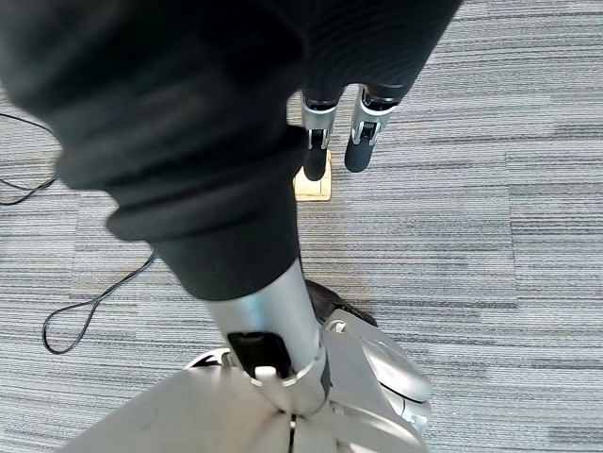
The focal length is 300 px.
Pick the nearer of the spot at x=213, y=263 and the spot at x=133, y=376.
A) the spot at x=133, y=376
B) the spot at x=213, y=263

B

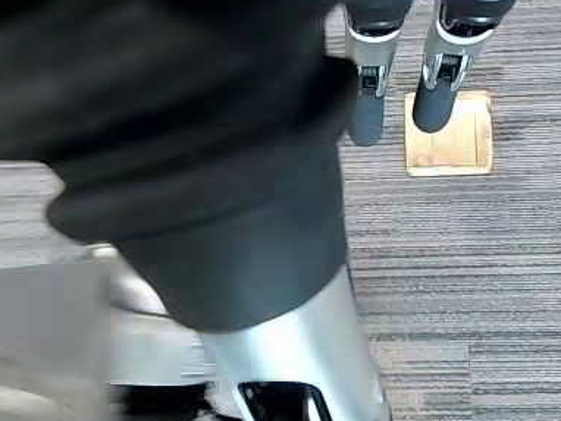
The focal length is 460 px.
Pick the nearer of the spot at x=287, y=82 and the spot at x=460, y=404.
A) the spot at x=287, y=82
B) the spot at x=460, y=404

A

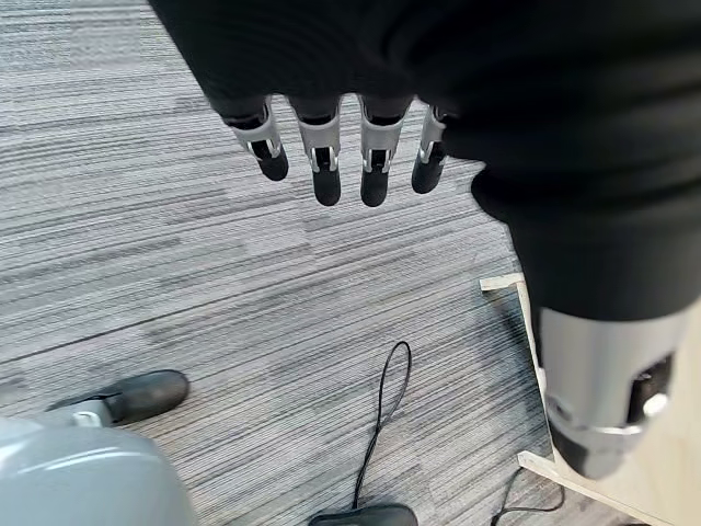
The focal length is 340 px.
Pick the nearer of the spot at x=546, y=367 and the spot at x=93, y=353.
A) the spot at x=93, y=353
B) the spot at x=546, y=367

B

